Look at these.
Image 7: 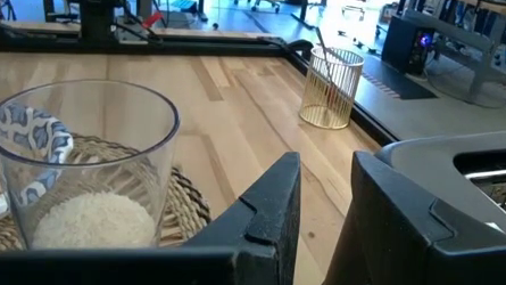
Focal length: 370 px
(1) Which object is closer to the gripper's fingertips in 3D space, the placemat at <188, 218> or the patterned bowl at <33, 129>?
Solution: the patterned bowl
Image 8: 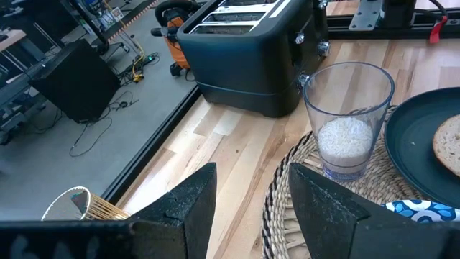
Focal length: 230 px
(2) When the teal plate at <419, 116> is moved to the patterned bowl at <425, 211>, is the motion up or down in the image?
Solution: down
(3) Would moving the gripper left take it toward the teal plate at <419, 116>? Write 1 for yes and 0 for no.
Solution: 0
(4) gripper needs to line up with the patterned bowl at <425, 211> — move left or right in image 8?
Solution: right
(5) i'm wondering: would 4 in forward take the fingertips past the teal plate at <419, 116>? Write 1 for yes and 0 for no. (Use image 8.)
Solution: 0
